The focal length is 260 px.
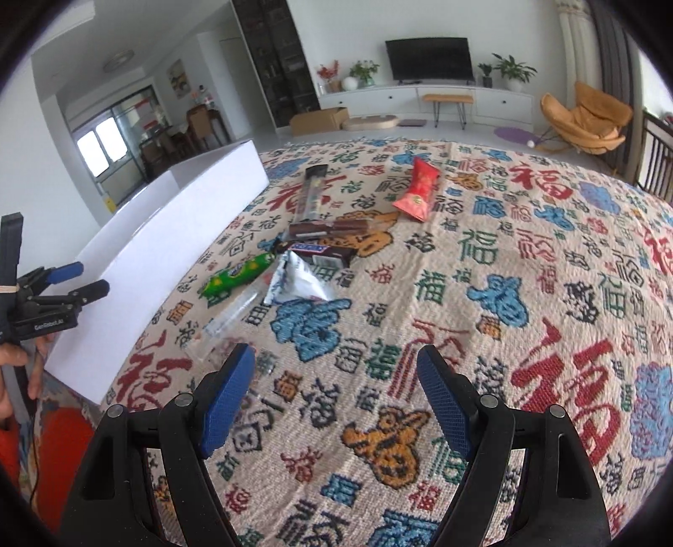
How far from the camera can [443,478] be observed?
0.377 ft

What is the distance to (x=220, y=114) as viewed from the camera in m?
3.379

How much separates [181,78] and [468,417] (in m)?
5.392

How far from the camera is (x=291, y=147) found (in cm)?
62.3

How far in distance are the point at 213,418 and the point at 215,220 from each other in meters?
0.382

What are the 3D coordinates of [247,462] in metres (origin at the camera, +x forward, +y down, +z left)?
(0.149, 0.136, 0.063)

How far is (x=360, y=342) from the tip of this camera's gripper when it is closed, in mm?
78

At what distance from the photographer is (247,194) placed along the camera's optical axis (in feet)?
1.450

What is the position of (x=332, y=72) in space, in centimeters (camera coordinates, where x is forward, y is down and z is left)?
(230.9, -238.5, -0.2)

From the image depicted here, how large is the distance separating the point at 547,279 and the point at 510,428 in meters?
0.208

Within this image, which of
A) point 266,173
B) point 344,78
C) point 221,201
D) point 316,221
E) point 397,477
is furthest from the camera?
point 344,78

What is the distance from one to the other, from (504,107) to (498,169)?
235.6 cm

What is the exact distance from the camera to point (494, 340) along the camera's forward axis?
16.9 cm

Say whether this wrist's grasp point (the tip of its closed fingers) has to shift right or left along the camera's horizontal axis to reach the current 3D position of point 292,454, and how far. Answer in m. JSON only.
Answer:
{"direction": "left", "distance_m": 0.029}

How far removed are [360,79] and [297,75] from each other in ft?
2.578

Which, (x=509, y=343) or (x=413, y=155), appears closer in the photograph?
(x=509, y=343)

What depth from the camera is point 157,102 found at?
11.397 feet

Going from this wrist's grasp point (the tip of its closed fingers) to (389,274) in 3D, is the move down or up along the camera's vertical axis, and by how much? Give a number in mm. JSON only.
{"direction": "up", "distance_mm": 40}

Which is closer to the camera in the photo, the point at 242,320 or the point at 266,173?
the point at 242,320

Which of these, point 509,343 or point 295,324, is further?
point 295,324

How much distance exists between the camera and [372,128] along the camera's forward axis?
7.362 ft

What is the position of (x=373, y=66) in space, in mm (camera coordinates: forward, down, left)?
(2095, -2291, -439)

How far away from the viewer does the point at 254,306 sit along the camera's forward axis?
26.0 centimetres

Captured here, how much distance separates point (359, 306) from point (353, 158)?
357mm

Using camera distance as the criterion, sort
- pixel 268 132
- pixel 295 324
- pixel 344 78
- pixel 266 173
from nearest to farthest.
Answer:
pixel 295 324 < pixel 266 173 < pixel 344 78 < pixel 268 132

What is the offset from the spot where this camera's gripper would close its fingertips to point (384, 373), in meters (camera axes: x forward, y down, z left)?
(0.049, 0.033, -0.036)

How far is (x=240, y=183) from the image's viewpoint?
422mm
